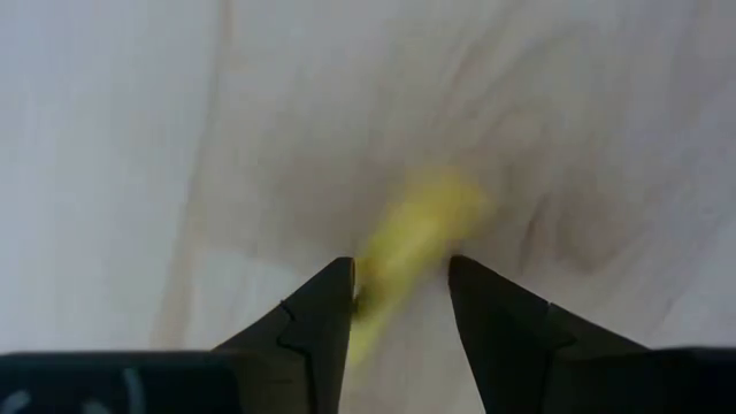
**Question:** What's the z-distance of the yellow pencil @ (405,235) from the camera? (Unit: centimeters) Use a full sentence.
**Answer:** From the viewpoint of this photo, the yellow pencil @ (405,235) is 11.3 centimeters away.

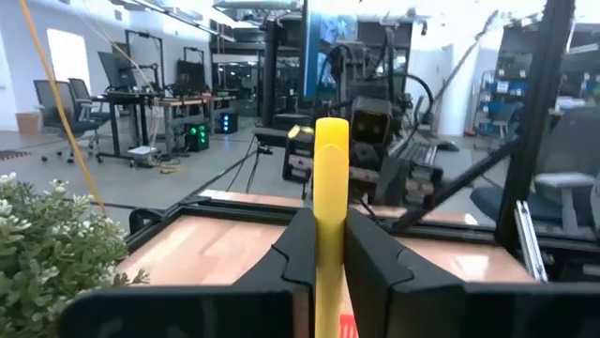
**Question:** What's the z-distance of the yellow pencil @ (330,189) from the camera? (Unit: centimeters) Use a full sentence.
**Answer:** From the viewpoint of this photo, the yellow pencil @ (330,189) is 9.7 centimeters away.

